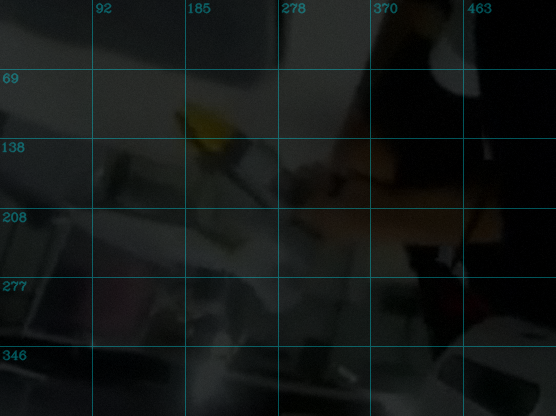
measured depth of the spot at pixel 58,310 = 27.9 inches.
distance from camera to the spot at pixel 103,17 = 12.0 inches.
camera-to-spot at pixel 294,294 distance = 15.3 inches.
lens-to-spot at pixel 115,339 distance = 34.6 inches.
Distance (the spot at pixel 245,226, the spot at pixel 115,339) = 24.9 inches.
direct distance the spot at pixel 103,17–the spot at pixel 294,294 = 11.2 inches.
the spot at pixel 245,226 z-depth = 16.1 inches.
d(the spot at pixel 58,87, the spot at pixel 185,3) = 14.3 inches.
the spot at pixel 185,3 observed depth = 10.6 inches.
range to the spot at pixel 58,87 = 21.2 inches.
